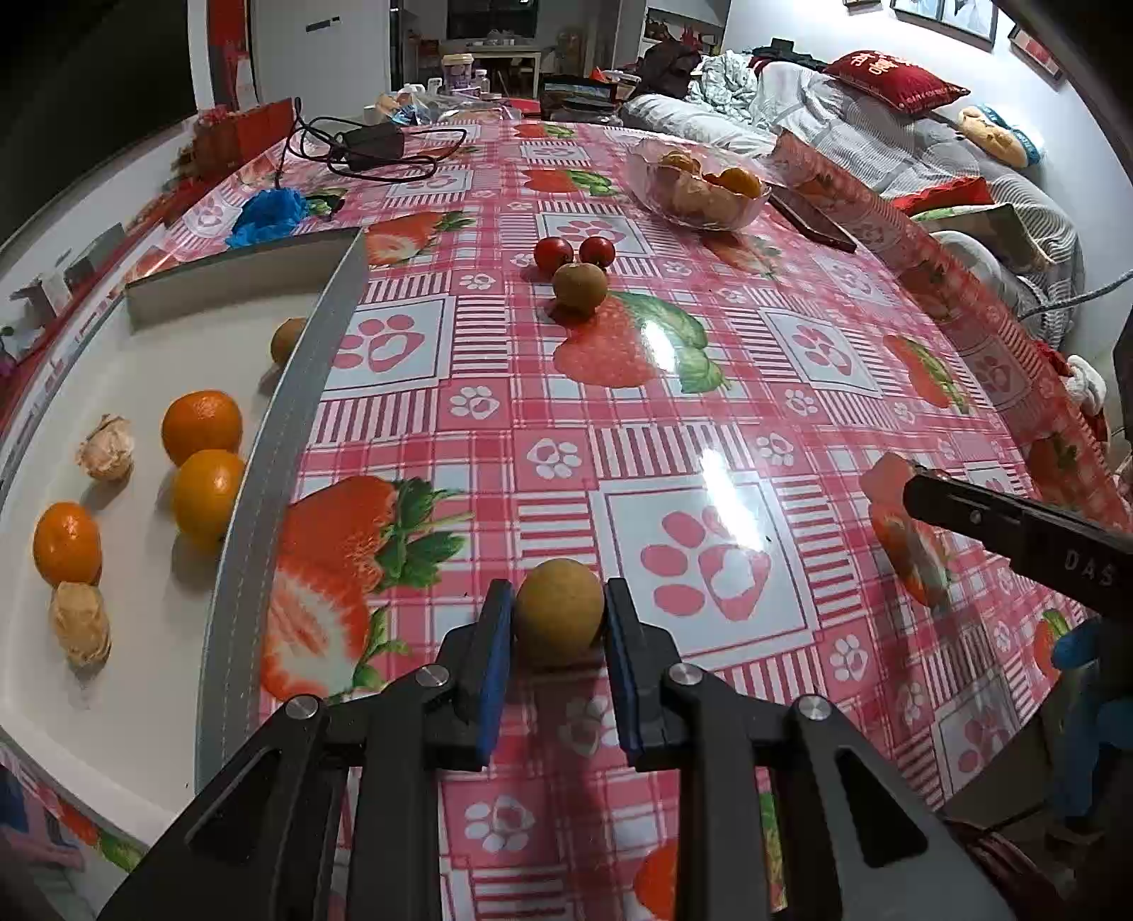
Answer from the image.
camera proximity the brown fruit at <289, 331> vs the white tray:
the brown fruit
width across the round brown-green fruit at <560, 602>:
22 millimetres
the brown fruit at <289, 331> → the round brown-green fruit at <560, 602> length:
160 millimetres
